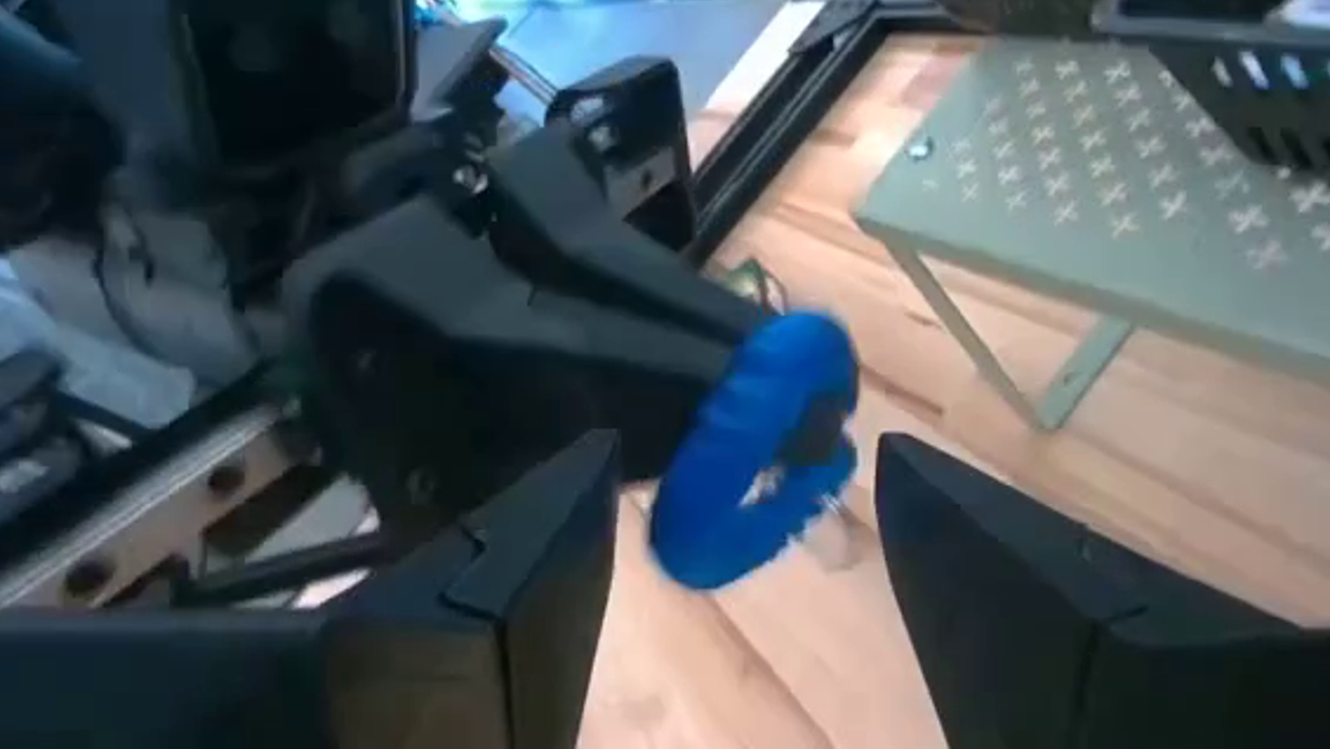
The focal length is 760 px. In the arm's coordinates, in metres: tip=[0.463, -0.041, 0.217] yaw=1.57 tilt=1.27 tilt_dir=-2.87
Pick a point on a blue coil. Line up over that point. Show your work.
Blue coil: pixel (754, 448)
Spot straight below the gripper: (765, 460)
Offset right in the picture ≈ 0.000 m
Offset up in the picture ≈ 0.002 m
Picture right, in the arm's axes = (cos(yaw), sin(yaw)) = (cos(1.57), sin(1.57)) = (0.001, 1.000)
Picture up, in the arm's axes = (-sin(yaw), cos(yaw)) = (-1.000, 0.001)
Move = offset right × picture right + offset up × picture up = 0.000 × (0.001, 1.000) + 0.002 × (-1.000, 0.001) = (-0.002, 0.000) m
Goal = tip + move = (0.463, -0.041) + (-0.002, 0.000) = (0.461, -0.041) m
Length of the move = √((-0.002)² + 0.000²) = 0.002 m
Lined up before moving (within 0.02 m)? 0.002 < 0.02, so yes
